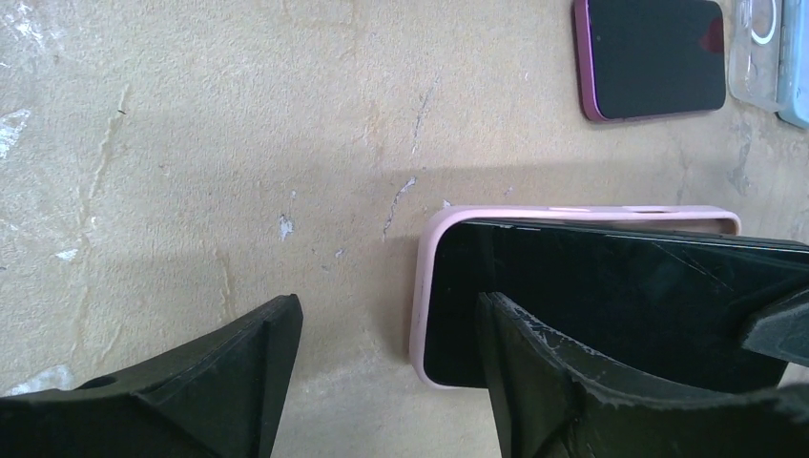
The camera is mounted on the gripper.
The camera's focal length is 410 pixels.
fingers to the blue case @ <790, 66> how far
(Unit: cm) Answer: 39.3
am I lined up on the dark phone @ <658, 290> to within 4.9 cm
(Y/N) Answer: N.
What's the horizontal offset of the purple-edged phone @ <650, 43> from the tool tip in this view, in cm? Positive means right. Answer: 14.7
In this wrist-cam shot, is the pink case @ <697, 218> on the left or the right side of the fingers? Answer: right
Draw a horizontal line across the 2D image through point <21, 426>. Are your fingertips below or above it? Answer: Above.
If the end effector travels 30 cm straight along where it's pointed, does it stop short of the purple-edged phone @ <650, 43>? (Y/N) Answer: N.
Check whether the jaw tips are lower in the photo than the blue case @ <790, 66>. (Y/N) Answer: Y.
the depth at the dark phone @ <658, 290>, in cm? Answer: 14.7
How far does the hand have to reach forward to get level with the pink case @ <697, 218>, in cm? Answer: 4.0
